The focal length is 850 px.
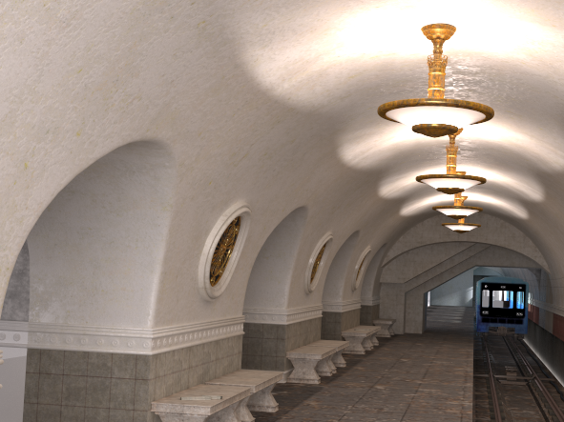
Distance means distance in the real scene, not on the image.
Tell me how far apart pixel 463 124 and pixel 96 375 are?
431 cm

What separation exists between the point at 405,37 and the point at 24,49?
3.82 meters

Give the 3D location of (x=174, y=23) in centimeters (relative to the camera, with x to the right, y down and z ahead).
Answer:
(-70, -123, 568)

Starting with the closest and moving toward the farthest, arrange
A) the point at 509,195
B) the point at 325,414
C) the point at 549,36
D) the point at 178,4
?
the point at 178,4
the point at 549,36
the point at 325,414
the point at 509,195

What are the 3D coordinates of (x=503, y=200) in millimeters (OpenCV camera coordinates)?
(5406, -261, 20339)

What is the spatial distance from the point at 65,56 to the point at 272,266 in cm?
936

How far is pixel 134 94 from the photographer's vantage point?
6116 millimetres

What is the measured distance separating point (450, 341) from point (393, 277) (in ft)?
10.1

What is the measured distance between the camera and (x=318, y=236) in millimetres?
15065

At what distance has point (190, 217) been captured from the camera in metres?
8.65

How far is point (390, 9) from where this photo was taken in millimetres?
6789

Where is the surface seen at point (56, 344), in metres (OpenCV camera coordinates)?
(-2.22, 1.33, 8.57)

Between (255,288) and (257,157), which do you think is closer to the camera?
(257,157)

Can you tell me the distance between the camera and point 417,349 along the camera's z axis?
21935 millimetres

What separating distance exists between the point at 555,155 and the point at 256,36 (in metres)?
6.50

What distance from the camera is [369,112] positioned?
33.7 ft

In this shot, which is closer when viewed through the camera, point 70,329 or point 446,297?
point 70,329

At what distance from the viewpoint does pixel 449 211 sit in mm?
16396

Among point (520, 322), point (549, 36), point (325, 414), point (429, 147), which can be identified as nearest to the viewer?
point (549, 36)

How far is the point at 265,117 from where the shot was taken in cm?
846

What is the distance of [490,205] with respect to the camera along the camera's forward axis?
2255cm

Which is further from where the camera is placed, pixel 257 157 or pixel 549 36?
pixel 257 157

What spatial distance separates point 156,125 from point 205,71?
1.89ft
